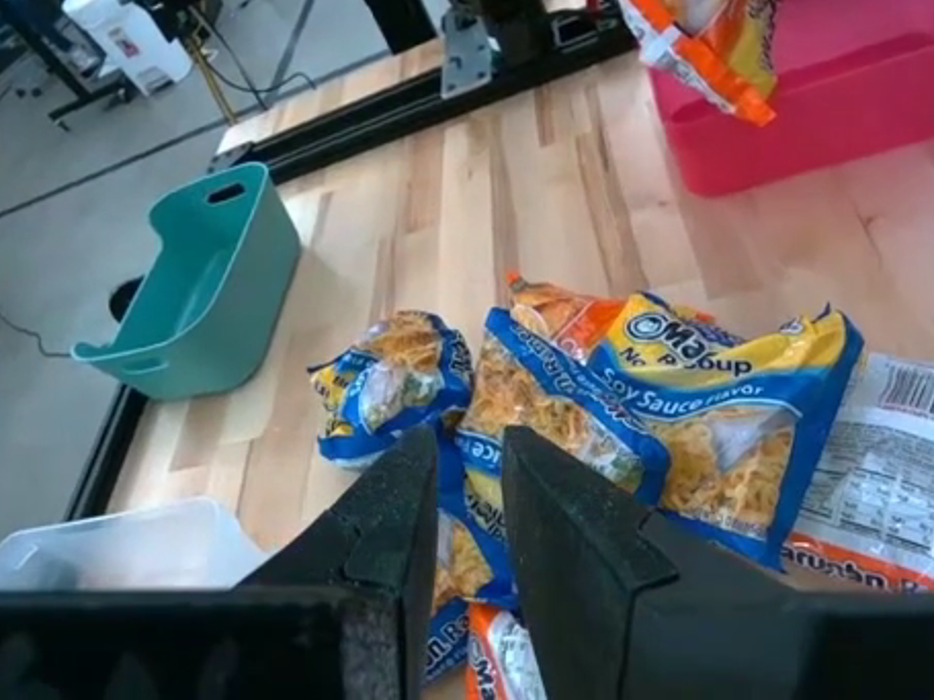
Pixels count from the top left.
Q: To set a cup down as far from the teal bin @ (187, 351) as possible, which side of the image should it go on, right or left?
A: Right.
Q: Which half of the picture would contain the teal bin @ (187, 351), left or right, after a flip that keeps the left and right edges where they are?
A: Left.
